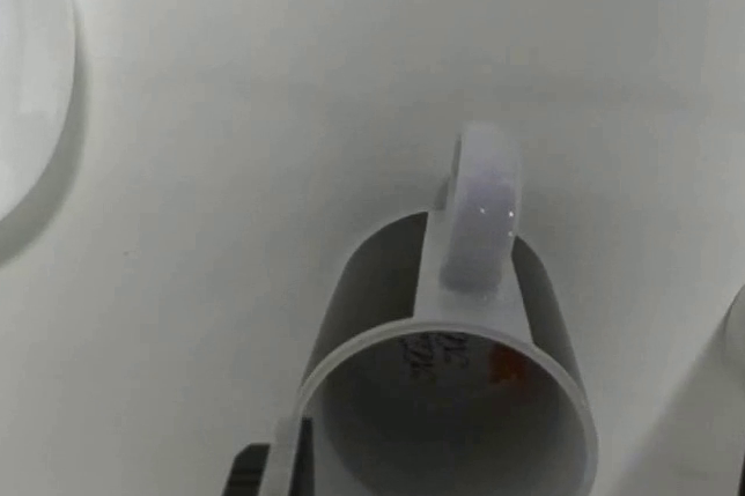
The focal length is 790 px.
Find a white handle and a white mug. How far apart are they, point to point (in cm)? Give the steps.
White handle: at (496, 182), depth ≈ 20.5 cm
White mug: at (440, 393), depth ≈ 31.4 cm
Offset in the image plane ≈ 6.1 cm
Depth offset = 31.4 - 20.5 = 10.9 cm
Distance = √(offset in the image plane² + depth offset²) = √(6.1² + 10.9²) = 12.5 cm
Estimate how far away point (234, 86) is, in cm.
27.4
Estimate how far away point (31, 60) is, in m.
0.268
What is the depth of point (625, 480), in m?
0.335
